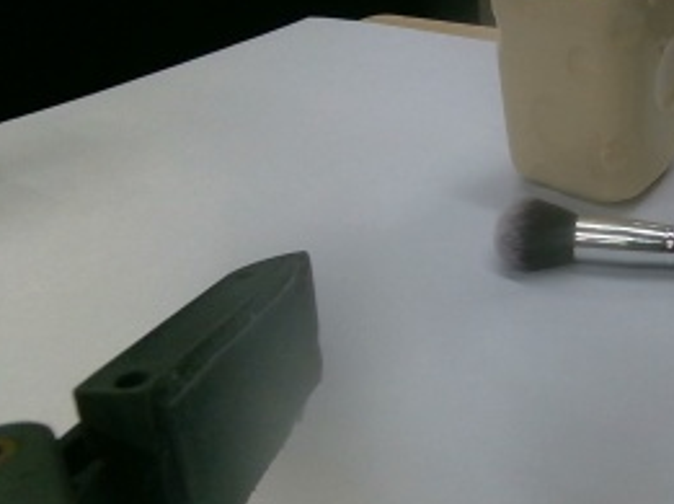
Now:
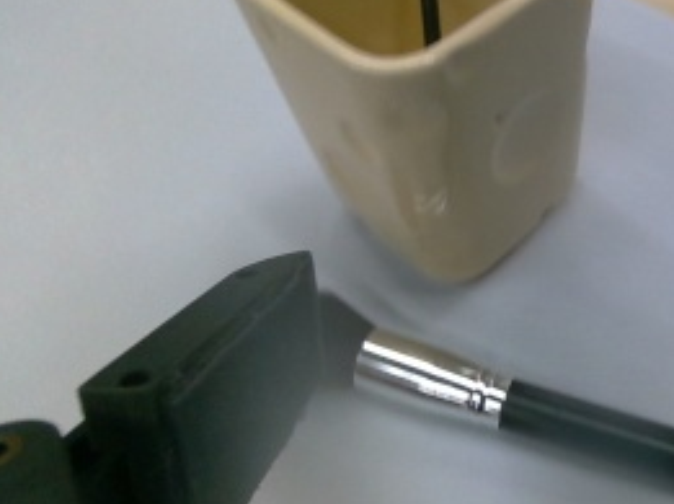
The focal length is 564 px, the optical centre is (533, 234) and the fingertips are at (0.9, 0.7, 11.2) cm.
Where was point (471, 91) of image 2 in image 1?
[655, 15]
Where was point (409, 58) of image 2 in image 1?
out of view
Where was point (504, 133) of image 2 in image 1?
[662, 63]
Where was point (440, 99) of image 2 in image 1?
[643, 11]
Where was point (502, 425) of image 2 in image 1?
out of view
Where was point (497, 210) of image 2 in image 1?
[655, 131]
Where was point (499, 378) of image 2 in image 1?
out of view
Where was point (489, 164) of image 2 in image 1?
[654, 84]
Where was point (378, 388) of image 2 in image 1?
[593, 251]
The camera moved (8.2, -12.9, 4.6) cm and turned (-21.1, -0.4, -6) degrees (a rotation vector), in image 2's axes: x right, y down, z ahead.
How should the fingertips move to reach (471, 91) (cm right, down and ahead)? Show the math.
Match in image 1: (655, 15)
Lens distortion: small
With the camera's turn undone = (655, 15) rotated by (21.1, 0.4, 6) degrees = (732, -260)
Disparity in y = -260 − 91 = -351 px
Pixels from centre = -260 − 234 = -494 px
Depth = (focal length × move down − pixels from centre × move ahead) / disparity = (564 × (-12.9) − (-494) × 4.6) / (-351) = (-7275.6 − (-2272.4)) / (-351) = -5003.2 / (-351) = 14.3 cm
Right of the camera = (x − centre x) × depth / focal length = (471 − 533) × 14.3 / 564 = -1.6 cm
Down from the camera = (y − centre y) × depth / focal length = (91 − 234) × 14.3 / 564 = -3.6 cm
From the fingertips = (right, down, depth) − fingertips = (-1.6, -3.6, 14.3) − (0.9, 0.7, 11.2) = (-2.5, -4.3, 3.1) cm
Would closing now pinch that exact spot? no
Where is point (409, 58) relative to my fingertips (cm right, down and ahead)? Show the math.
Match in image 1: out of view, so can't triangulate
Depth ≈ 12.7 cm
Right of the camera = (x − centre x) × depth / focal length = (409 − 533) × 12.7 / 564 = -2.8 cm
Down from the camera = (y − centre y) × depth / focal length = (58 − 234) × 12.7 / 564 = -4.0 cm
From the fingertips = (right, down, depth) − fingertips = (-2.8, -4.0, 12.7) − (0.9, 0.7, 11.2) = (-3.7, -4.7, 1.5) cm
Would closing now pinch that exact spot? no
